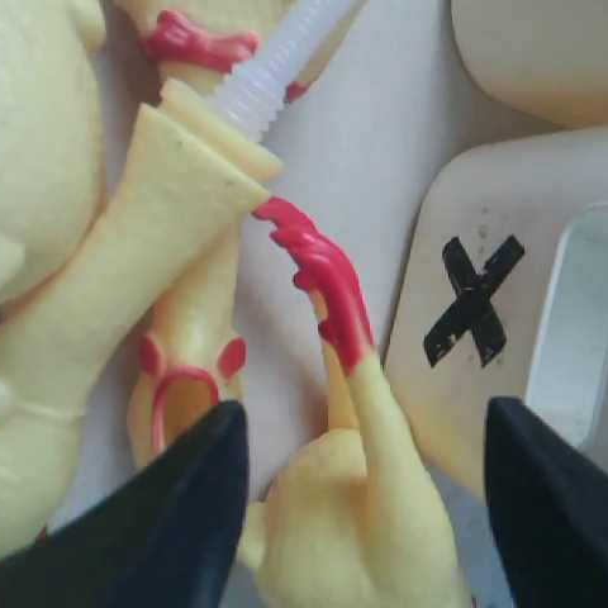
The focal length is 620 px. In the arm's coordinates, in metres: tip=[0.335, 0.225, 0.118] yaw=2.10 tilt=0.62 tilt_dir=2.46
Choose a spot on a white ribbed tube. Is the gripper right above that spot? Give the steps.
White ribbed tube: pixel (250, 98)
Where the gripper would land: (196, 339)
Error right in the picture ≈ 0.008 m
Error up in the picture ≈ 0.072 m
Picture right, in the arm's axes = (cos(yaw), sin(yaw)) = (cos(2.10), sin(2.10)) = (-0.505, 0.863)
Picture up, in the arm's axes = (-sin(yaw), cos(yaw)) = (-0.863, -0.505)
Move = error right · picture right + error up · picture up = 0.008 · (-0.505, 0.863) + 0.072 · (-0.863, -0.505) = (-0.066, -0.029) m
Goal = tip + move = (0.335, 0.225) + (-0.066, -0.029) = (0.269, 0.196) m
Length of the move = √((-0.066)² + (-0.029)²) = 0.072 m
Lined up (within 0.02 m)? 0.072 ≥ 0.02, so no
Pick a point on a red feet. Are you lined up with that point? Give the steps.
Red feet: pixel (326, 272)
Where the gripper would land: (196, 339)
Error right in the picture ≈ 0.025 m
Error up in the picture ≈ 0.025 m
Picture right, in the arm's axes = (cos(yaw), sin(yaw)) = (cos(2.10), sin(2.10)) = (-0.505, 0.863)
Picture up, in the arm's axes = (-sin(yaw), cos(yaw)) = (-0.863, -0.505)
Move = error right · picture right + error up · picture up = 0.025 · (-0.505, 0.863) + 0.025 · (-0.863, -0.505) = (-0.034, 0.009) m
Goal = tip + move = (0.335, 0.225) + (-0.034, 0.009) = (0.301, 0.234) m
Length of the move = √((-0.034)² + 0.009²) = 0.035 m
Lined up (within 0.02 m)? 0.035 ≥ 0.02, so no
